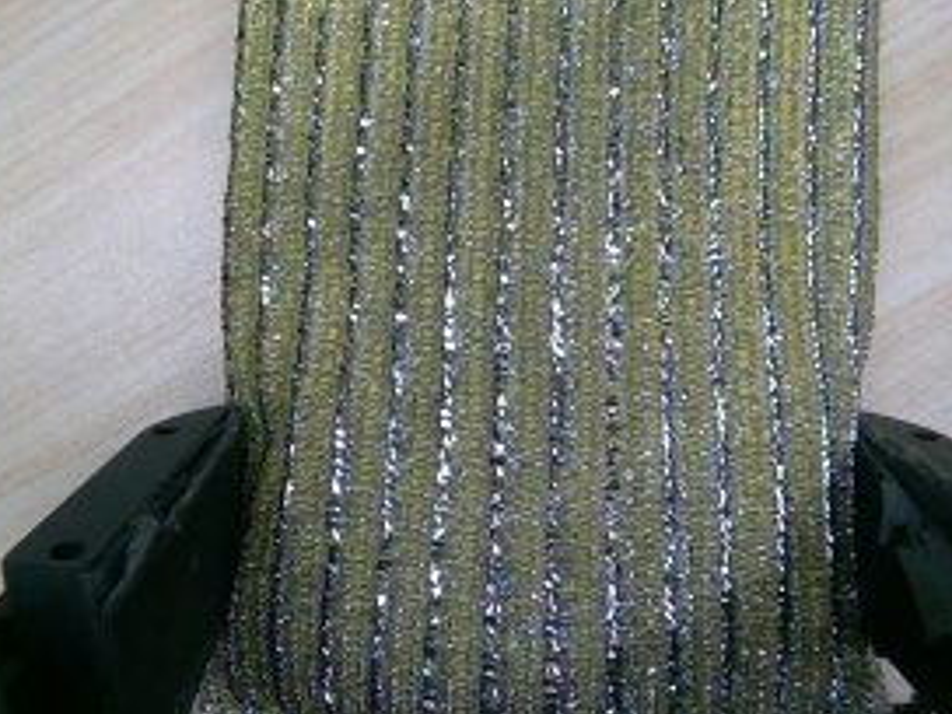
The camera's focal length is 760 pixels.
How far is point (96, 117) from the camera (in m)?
0.12
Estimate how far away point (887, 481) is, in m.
0.08
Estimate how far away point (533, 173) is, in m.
0.09
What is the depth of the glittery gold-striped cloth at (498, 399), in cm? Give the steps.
Physical span ≈ 7.3 cm
Edge pixels: (243, 399), (855, 399)
Apparent span = 855 - 243 = 612 px
Depth = focal length * physical span / apparent span = 760 * 7.3 / 612 = 9.1 cm
